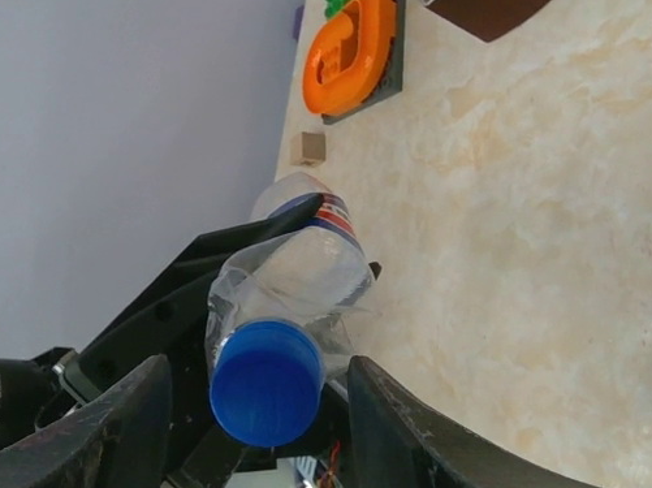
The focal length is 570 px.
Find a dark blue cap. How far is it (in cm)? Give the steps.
Pixel: (266, 384)
Endpoints: (267, 320), (267, 447)
Span in the image = 447 − 320 = 127 px
Real span ≈ 3.4 cm
Distance = focal length × real span ÷ span in the image = 570 × 3.4 ÷ 127 = 15.3 cm
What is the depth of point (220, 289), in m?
0.203
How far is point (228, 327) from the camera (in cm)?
18.9
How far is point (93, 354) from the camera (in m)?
0.218
